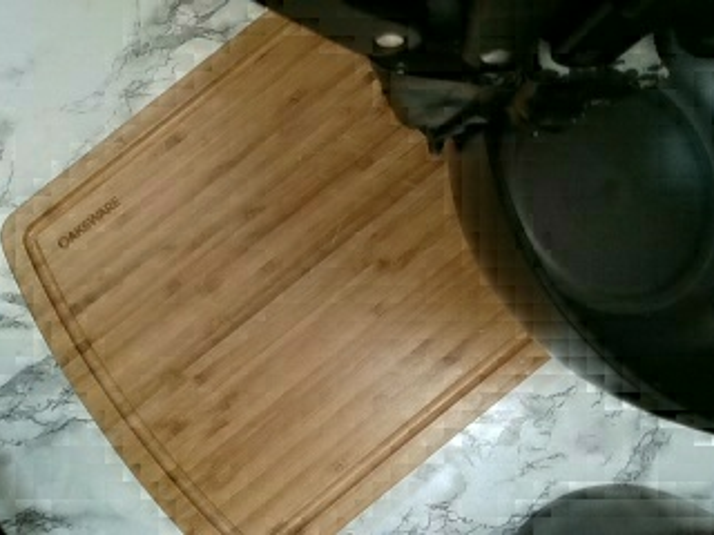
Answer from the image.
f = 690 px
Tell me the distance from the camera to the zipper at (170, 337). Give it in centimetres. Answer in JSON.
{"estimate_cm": null}
